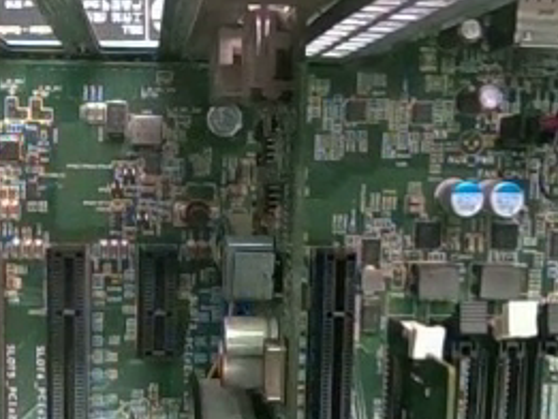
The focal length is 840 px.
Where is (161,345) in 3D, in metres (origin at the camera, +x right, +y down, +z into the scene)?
(-0.028, 0.032, 0.194)

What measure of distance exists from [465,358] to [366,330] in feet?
0.078

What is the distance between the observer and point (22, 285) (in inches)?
7.50

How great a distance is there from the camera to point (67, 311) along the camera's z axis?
191mm

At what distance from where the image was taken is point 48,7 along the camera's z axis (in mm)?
135

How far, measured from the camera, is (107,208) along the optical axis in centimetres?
19.3

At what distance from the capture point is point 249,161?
7.82 inches

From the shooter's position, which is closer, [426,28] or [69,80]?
[426,28]

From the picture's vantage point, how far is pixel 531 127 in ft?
0.634

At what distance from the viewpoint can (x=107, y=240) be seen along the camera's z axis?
19.3 cm

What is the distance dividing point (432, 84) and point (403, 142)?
0.050 ft

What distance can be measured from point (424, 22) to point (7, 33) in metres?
0.082

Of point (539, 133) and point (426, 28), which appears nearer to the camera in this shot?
point (426, 28)

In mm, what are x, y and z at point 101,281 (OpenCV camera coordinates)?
(-42, 17, 194)

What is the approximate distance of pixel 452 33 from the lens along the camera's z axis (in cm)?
19.9

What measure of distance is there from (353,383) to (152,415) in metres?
0.048

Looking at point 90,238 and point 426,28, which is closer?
point 426,28
